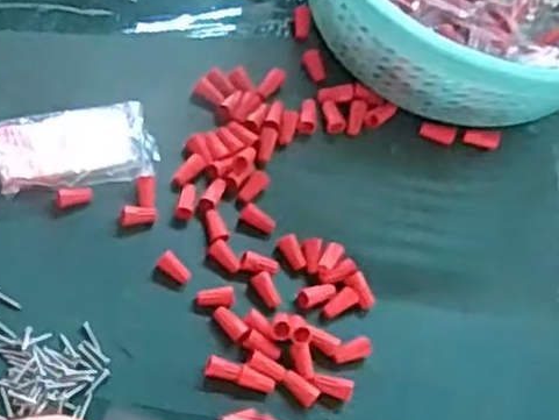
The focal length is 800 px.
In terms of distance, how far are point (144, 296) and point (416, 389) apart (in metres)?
0.17

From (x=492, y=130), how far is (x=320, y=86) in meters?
0.12

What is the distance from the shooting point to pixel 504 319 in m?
0.56

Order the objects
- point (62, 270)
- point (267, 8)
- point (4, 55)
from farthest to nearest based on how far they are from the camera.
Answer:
point (267, 8)
point (4, 55)
point (62, 270)

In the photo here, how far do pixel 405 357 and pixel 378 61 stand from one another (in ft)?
0.63

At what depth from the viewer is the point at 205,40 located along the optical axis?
23.20 inches

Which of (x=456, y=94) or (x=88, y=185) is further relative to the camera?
(x=456, y=94)

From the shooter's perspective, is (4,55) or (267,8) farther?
(267,8)

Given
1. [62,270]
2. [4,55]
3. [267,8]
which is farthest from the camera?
[267,8]

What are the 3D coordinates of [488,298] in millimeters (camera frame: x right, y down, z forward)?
(126, 58, 561)

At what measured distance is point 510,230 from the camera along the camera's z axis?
1.932 ft

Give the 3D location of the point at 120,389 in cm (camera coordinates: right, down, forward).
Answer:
(-9.2, 10.5, 45.9)

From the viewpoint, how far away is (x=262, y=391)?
47.4 centimetres

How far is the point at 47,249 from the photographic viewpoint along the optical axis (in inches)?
19.13

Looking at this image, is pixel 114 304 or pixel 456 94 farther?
pixel 456 94

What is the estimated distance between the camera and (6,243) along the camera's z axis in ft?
1.57

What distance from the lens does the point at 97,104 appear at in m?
0.54

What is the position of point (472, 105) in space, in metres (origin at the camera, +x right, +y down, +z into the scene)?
(0.117, -0.065, 0.580)

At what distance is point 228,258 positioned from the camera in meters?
0.51

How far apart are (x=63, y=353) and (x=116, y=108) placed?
17.4 centimetres

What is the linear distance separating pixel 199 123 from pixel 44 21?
13.6 centimetres

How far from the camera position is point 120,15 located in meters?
0.59

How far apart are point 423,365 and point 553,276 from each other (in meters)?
0.11
